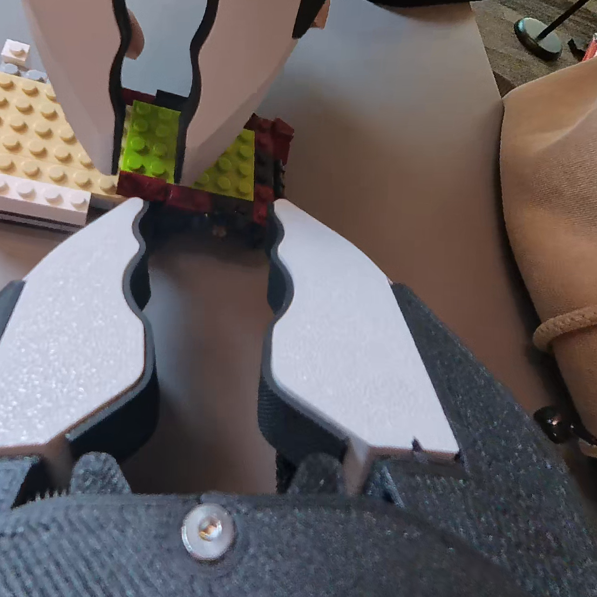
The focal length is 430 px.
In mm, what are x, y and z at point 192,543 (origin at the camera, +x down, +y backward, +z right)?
(28, -54, -13)

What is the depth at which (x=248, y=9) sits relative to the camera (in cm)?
9.9

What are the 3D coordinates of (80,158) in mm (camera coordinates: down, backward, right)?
(-47, -128, -73)

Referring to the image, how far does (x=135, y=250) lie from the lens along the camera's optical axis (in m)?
0.096

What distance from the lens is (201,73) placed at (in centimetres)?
10.6

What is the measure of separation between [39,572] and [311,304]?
0.061m

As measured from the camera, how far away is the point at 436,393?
80 millimetres

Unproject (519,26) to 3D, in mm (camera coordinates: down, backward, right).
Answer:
(-1249, -2046, 961)

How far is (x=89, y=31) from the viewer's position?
0.093m

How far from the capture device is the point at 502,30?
6.656 feet

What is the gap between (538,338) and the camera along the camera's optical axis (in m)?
0.214

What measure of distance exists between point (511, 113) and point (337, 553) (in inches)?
11.10

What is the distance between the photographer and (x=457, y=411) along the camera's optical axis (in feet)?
0.256

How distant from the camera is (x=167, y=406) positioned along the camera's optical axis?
0.143 metres
